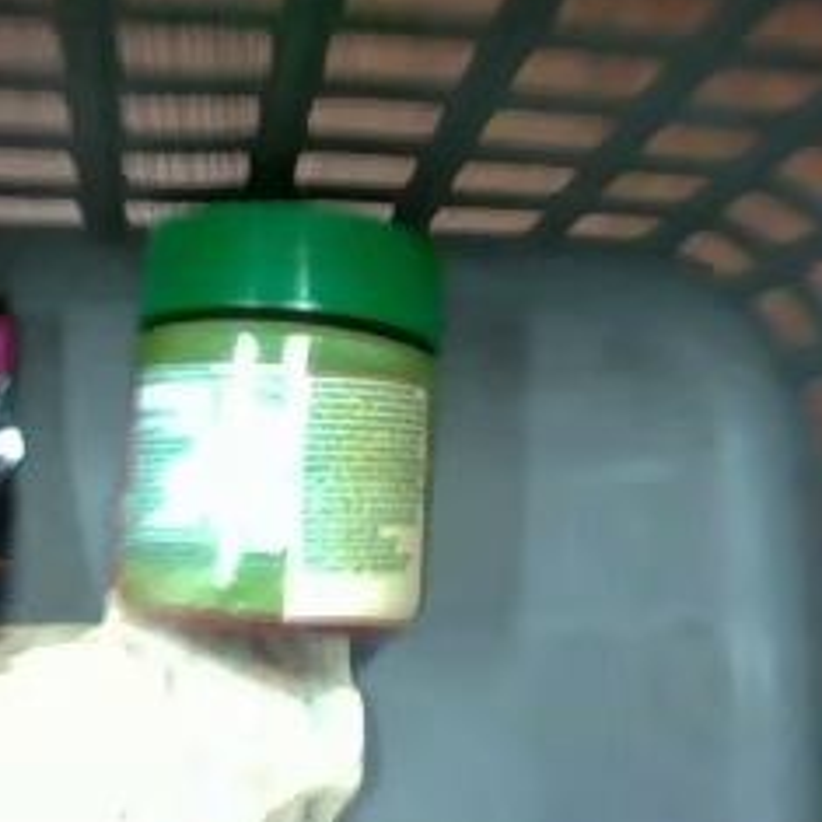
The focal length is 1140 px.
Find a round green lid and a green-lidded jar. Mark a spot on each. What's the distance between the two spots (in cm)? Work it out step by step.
Round green lid: pixel (302, 260), depth ~ 21.5 cm
Green-lidded jar: pixel (281, 445), depth ~ 21.4 cm
Offset in the image plane ~ 3.5 cm
Depth offset = 21.5 - 21.4 = 0.1 cm
Total distance = sqrt(offset in the image plane**2 + depth offset**2) = sqrt(3.5**2 + 0.1**2) = 3.5 cm
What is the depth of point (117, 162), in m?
0.232
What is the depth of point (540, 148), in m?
0.235
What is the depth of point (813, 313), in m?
0.278
